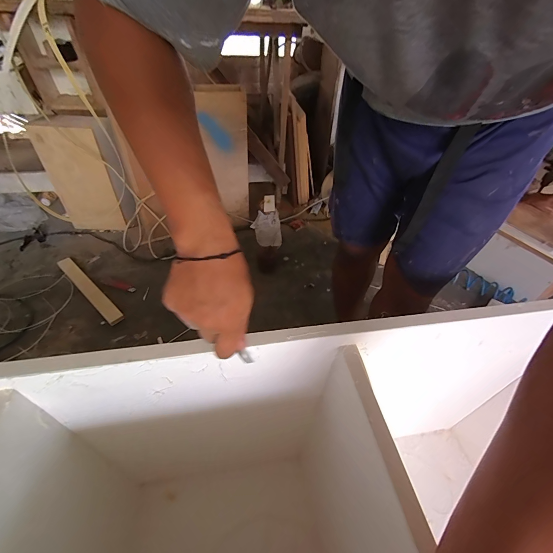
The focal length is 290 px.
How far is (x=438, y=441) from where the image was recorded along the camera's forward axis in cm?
75.0

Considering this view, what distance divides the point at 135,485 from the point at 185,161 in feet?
2.467

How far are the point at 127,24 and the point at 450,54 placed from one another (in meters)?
0.242

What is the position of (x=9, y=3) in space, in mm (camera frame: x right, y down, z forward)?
(-803, -821, 858)

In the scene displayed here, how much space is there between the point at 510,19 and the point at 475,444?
0.877m

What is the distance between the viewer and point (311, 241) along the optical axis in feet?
4.755

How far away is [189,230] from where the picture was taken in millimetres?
265

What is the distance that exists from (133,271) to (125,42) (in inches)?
44.87

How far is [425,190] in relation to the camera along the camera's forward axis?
0.453m

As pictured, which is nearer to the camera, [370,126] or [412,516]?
[412,516]

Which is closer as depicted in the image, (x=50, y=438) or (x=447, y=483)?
(x=50, y=438)

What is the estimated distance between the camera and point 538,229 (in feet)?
3.774

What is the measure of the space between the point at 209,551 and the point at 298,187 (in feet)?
5.016

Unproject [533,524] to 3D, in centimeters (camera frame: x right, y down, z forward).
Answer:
(12.7, 12.3, 14.1)

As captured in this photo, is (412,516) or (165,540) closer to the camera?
(412,516)

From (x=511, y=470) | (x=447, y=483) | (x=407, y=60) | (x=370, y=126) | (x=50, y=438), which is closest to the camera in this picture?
(x=511, y=470)

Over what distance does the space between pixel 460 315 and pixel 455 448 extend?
56.0 centimetres

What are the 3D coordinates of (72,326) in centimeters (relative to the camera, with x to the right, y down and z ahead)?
(-72.5, 18.0, 101.6)

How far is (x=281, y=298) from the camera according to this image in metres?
1.139

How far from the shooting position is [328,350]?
37.2 cm

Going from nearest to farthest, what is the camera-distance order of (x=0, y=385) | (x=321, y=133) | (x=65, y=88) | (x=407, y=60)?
(x=407, y=60) → (x=0, y=385) → (x=65, y=88) → (x=321, y=133)

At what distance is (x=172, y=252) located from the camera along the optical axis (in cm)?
134.3

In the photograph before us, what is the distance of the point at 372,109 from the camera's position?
0.460 meters
